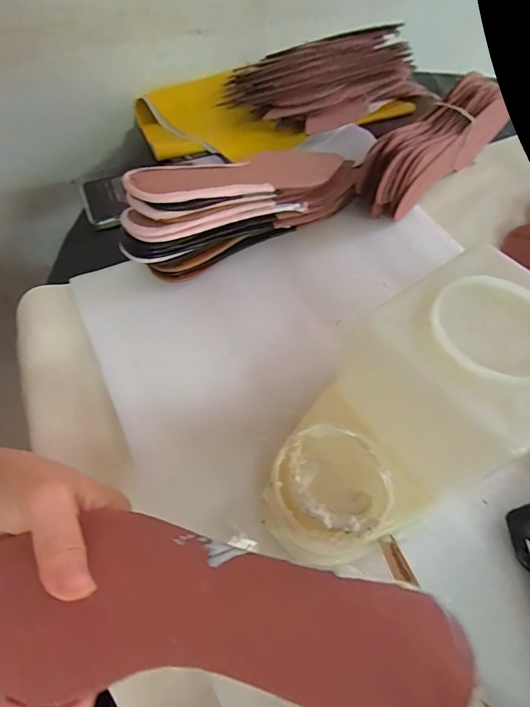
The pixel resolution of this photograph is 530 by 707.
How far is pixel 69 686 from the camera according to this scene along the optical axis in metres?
0.162

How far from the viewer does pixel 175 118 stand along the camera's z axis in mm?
516

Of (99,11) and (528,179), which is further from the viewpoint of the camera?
(528,179)

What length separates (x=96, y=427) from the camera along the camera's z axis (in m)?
0.288

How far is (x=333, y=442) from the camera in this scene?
0.251 meters

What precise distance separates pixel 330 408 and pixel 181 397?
11.9cm

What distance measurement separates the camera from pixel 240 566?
0.606 feet

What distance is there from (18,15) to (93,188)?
16.7cm

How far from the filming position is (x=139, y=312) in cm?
33.4

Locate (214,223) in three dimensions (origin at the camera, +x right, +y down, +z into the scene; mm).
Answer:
(-44, -112, 336)

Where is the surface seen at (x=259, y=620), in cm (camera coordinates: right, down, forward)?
(-0.2, 12.0, 17.5)

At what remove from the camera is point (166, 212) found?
305 mm

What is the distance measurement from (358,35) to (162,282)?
1.429ft

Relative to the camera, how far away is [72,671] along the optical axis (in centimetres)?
16.5

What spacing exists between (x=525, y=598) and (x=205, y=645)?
194 millimetres

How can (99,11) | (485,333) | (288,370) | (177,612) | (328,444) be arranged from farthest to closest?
(99,11), (288,370), (328,444), (485,333), (177,612)

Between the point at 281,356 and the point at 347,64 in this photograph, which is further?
the point at 347,64

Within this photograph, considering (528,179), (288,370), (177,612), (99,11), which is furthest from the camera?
(528,179)

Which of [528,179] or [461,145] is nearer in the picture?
[461,145]

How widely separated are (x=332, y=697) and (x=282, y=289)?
0.907 feet

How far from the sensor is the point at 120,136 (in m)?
0.528

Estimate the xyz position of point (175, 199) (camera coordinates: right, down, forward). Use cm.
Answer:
(-6.8, -11.8, 29.7)

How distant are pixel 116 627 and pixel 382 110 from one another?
0.633 meters
